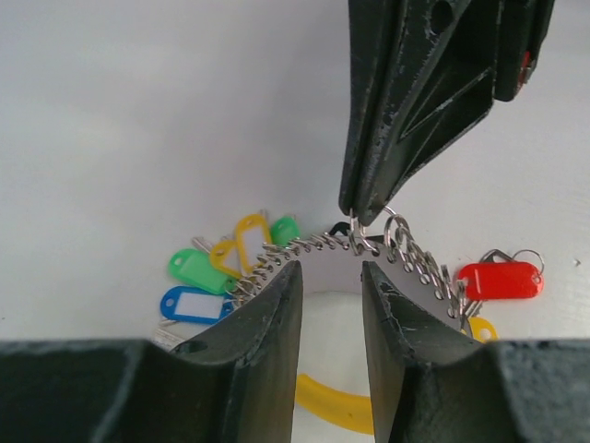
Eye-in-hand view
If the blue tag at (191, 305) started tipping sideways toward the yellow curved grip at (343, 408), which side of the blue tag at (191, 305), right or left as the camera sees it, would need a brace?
Right
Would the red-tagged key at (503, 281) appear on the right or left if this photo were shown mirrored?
Left
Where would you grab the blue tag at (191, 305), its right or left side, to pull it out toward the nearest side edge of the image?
Left
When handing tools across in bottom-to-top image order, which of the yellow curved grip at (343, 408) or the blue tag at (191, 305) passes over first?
The yellow curved grip
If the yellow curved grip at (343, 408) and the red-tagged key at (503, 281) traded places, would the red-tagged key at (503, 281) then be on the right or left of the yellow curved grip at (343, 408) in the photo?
Left
